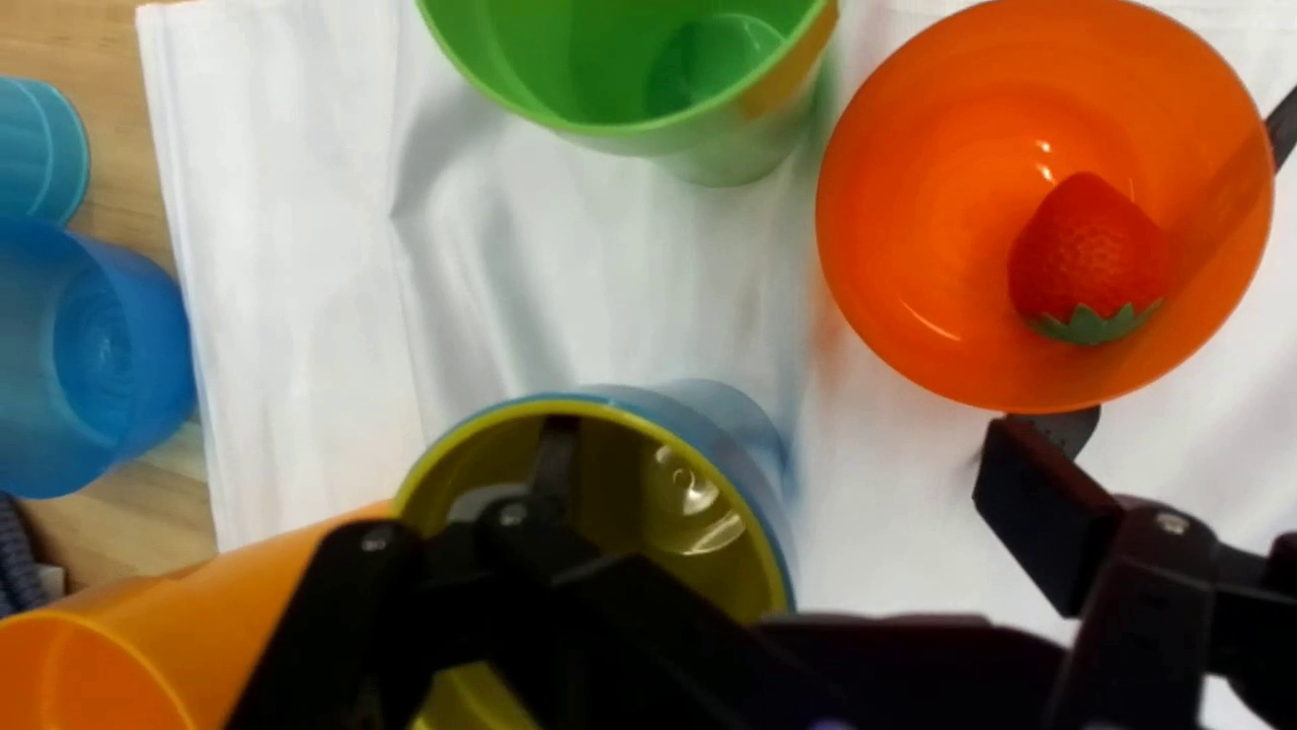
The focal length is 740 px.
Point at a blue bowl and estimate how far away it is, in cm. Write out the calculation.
Position in the image: (96, 366)
Edges: (97, 241), (97, 477)
Apparent span = 477 - 241 = 236 px
Physical span ≈ 10.3 cm
Depth = focal length · physical span / apparent span = 740 · 10.3 / 236 = 32.3 cm
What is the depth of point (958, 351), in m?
0.251
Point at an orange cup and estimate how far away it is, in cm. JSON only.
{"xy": [105, 662], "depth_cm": 22.0}
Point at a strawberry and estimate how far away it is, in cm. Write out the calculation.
Position in the image: (1087, 254)
Edges: (1028, 223), (1149, 314)
Apparent span = √((1149 - 1028)² + (314 - 223)²) = 151 px
Physical span ≈ 4.3 cm
Depth = focal length · physical span / apparent span = 740 · 4.3 / 151 = 21.1 cm
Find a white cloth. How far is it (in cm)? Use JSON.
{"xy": [443, 265], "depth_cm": 30.5}
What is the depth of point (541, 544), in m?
0.106
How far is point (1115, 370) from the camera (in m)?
0.219
